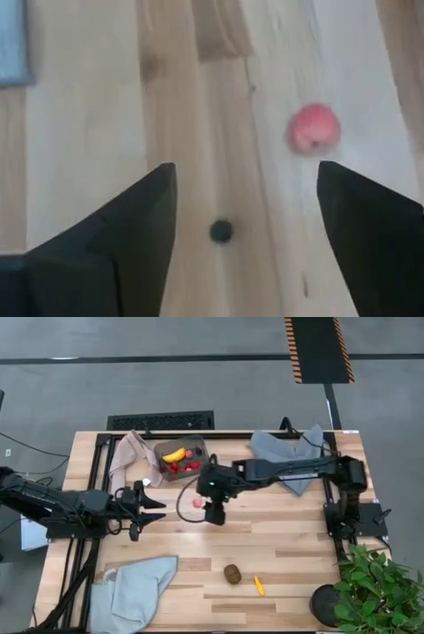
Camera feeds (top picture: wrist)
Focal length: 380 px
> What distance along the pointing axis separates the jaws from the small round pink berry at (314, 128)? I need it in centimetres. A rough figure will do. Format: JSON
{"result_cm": 12}
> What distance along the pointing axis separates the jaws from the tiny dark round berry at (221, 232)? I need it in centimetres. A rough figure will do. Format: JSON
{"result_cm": 10}
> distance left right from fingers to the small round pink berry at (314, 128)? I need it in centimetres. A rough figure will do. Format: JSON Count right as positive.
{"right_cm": 5}
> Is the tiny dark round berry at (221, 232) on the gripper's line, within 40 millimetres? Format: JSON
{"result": false}
